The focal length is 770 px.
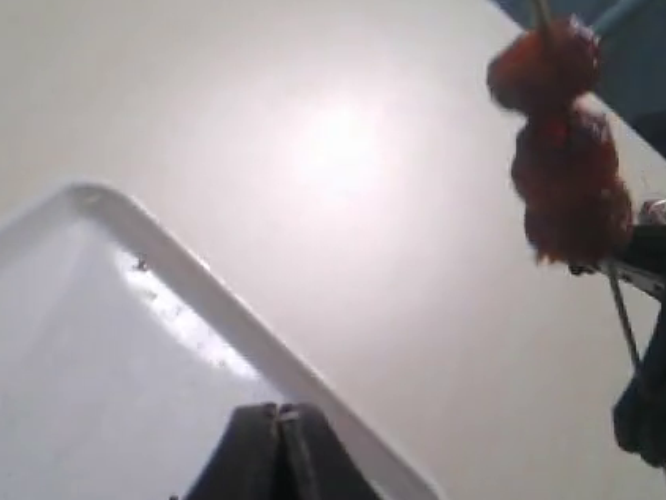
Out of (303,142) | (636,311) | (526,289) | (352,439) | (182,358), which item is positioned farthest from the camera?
(636,311)

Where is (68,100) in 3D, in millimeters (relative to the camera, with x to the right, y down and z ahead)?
(-135, -77, 389)

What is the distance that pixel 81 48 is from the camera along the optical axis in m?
0.415

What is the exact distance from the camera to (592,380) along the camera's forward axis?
0.537 meters

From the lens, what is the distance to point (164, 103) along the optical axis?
0.431 meters

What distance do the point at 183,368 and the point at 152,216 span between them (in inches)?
3.00

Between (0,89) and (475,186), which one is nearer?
(0,89)

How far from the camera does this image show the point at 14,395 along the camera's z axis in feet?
0.955

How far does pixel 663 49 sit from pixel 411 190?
1.566 m

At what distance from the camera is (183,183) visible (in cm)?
40.7

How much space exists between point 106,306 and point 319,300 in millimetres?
126

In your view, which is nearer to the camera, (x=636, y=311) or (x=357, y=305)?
(x=357, y=305)

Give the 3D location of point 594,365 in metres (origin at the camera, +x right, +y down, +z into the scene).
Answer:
(0.177, 0.078, 0.547)

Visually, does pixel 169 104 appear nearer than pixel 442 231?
Yes

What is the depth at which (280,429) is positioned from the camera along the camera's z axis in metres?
0.104

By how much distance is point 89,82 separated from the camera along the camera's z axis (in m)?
0.404

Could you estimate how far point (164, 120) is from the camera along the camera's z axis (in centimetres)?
42.4

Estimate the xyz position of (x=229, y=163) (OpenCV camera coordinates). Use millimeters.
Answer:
(-59, -49, 437)

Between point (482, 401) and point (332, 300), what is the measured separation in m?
0.109

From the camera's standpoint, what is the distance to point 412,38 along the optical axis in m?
0.651

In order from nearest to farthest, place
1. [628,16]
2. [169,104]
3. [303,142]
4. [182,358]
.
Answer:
[182,358] → [169,104] → [303,142] → [628,16]

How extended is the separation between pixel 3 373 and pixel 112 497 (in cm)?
6.4

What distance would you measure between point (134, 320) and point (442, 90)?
375mm
